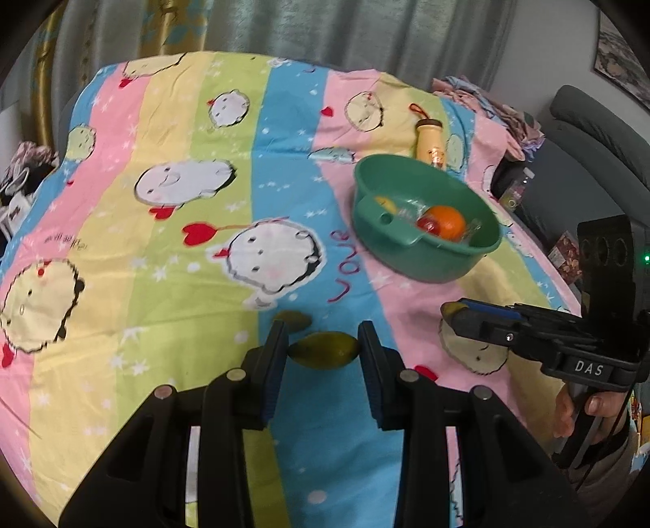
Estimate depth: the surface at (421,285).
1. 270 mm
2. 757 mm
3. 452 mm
1.
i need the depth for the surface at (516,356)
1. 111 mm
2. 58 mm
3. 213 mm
3.
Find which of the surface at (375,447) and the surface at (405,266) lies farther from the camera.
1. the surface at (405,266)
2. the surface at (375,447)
1.
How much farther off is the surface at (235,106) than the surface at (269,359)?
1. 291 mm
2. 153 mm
1.
